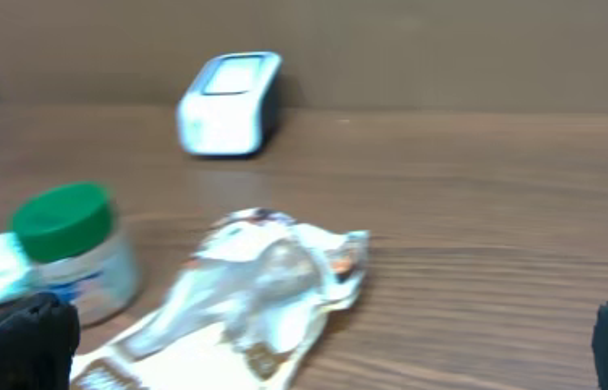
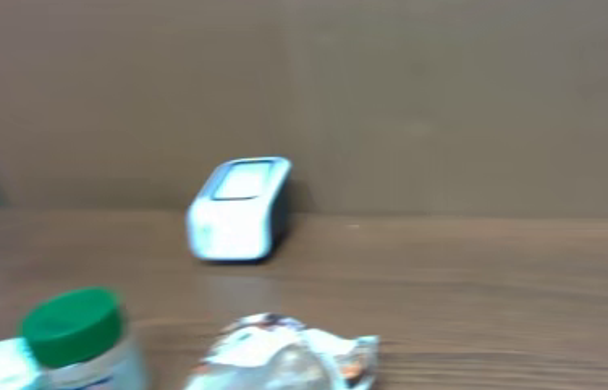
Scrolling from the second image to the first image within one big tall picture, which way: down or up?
down
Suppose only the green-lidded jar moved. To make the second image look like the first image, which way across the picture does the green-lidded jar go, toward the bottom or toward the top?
toward the top
